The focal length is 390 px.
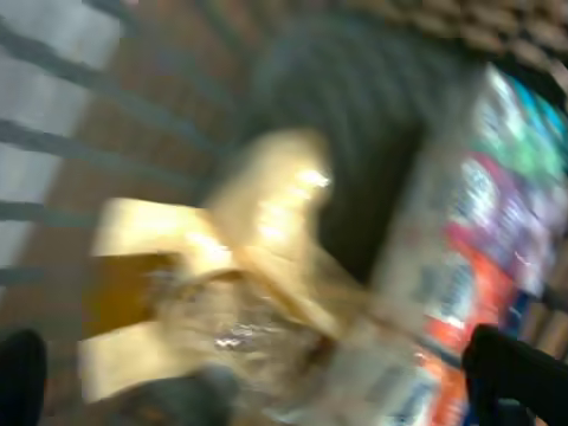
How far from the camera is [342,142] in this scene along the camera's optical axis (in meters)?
0.312

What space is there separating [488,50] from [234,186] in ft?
0.651

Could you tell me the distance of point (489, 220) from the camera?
8.68 inches

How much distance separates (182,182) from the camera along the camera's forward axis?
0.296 m

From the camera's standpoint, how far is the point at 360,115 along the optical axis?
310mm

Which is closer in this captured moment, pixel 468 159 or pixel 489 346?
pixel 489 346

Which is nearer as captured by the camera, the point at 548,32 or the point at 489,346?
the point at 489,346

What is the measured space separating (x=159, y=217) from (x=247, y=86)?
5.21 inches

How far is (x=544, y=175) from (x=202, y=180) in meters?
0.237

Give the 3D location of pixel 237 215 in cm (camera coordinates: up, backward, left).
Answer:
(-0.2, -25.8, 3.2)

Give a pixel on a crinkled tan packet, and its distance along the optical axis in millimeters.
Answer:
(246, 260), 254 millimeters

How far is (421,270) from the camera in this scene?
0.742 feet

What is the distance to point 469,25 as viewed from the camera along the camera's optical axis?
256 mm

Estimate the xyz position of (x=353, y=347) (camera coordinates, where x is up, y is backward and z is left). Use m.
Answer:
(-0.080, -0.228, -0.041)

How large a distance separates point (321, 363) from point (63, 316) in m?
0.174

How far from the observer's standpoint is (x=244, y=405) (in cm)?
25.3

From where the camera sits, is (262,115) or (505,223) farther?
(262,115)

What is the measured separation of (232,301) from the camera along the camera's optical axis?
25.6 cm
